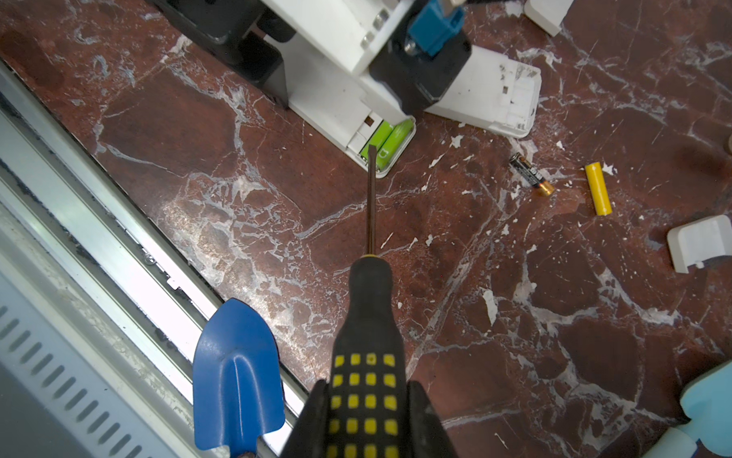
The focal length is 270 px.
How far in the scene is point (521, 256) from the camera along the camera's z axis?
0.236 metres

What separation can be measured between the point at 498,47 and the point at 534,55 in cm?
3.3

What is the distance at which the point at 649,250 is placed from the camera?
249mm

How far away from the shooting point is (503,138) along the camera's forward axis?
0.240m

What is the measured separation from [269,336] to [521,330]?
0.209m

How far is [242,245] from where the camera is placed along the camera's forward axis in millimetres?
213

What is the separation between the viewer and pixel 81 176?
7.99 inches

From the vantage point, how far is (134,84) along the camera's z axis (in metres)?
0.210

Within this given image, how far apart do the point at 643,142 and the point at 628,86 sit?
0.049 meters

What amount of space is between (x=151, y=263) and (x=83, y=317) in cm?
5.8

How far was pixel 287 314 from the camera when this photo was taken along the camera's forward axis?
0.700 ft

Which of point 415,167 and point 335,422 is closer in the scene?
point 335,422

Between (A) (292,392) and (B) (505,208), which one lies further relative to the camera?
(B) (505,208)

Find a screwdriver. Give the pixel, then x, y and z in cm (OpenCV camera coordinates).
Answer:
(368,361), at (0.0, 3.3, 7.3)

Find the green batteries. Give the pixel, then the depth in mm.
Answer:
(388,141), 211 mm

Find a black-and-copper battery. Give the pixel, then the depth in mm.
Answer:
(532, 180), 233 mm

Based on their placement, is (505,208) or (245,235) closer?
(245,235)

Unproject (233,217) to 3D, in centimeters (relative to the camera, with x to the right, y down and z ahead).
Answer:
(-10.4, -0.8, 21.3)

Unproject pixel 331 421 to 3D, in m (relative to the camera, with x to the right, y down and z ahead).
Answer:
(-0.009, 0.045, 0.066)

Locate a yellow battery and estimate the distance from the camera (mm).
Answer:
(598, 193), 238 mm

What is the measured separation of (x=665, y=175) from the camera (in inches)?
10.02

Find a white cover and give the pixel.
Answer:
[701, 242]
